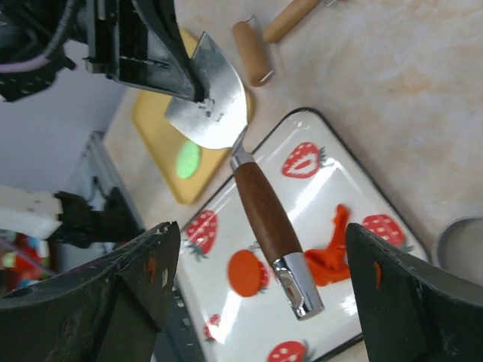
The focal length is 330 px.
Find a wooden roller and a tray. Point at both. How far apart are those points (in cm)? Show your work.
Wooden roller: pixel (250, 45), depth ≈ 47.4 cm
Tray: pixel (250, 329), depth ≈ 43.7 cm
Offset in the image plane ≈ 39.8 cm
Depth offset = 47.4 - 43.7 = 3.7 cm
Total distance = √(offset in the image plane² + depth offset²) = √(39.8² + 3.7²) = 40.0 cm
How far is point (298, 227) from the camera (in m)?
0.409
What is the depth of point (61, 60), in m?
0.335
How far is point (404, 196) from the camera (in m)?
0.337
